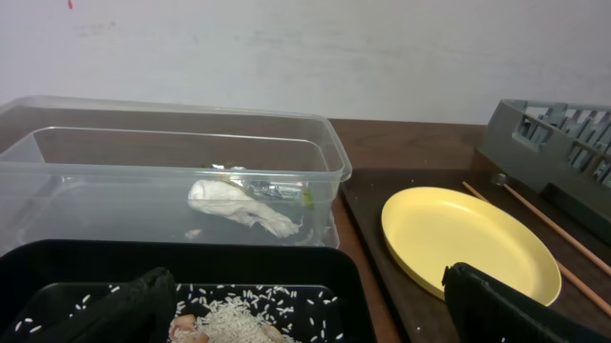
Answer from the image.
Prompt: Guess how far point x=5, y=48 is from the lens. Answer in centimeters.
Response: About 46.2 cm

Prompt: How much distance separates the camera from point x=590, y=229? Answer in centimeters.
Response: About 40.7 cm

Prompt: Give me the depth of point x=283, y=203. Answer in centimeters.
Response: About 28.1 cm

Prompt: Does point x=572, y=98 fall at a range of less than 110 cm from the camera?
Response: Yep

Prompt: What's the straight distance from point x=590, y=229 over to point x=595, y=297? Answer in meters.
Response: About 0.136 m

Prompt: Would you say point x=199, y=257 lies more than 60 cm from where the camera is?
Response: Nope

